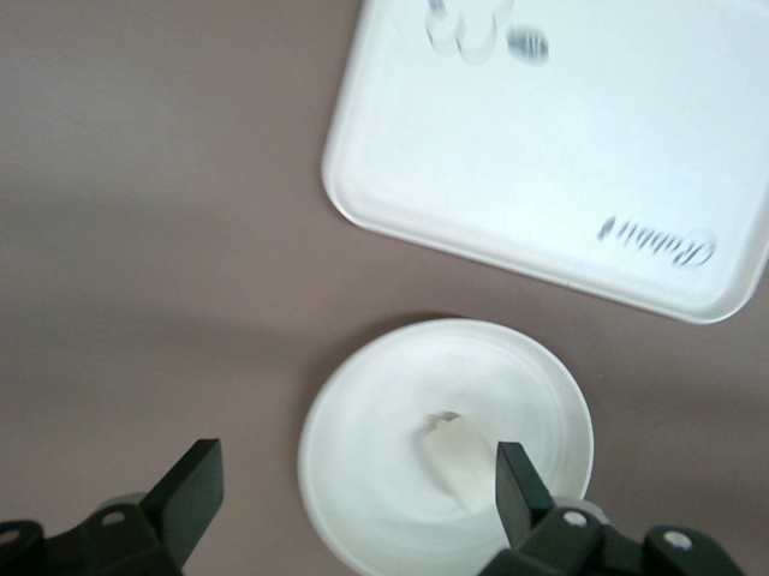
[request] Gripper-to-plate at (374, 480) alignment offset, please. Spell it out.
[reply] Right: zero centimetres, down: eight centimetres
[request] How far ahead along the tool axis is the plate at (374, 480) from the TCP? Spell it out.
[reply] Sixteen centimetres
